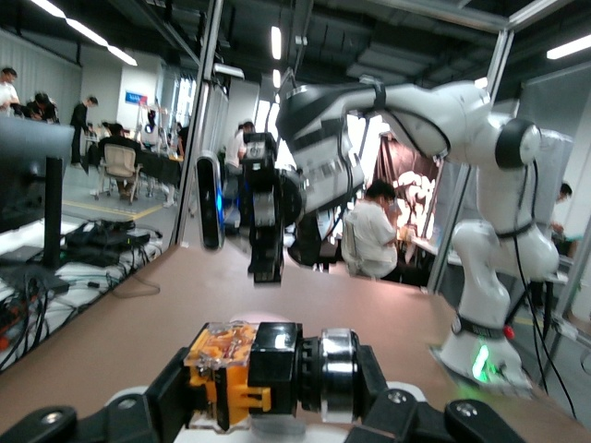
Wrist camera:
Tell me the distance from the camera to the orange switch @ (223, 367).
13.1 cm
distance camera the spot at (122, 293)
101.7 cm
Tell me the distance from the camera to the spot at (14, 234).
120.8 cm
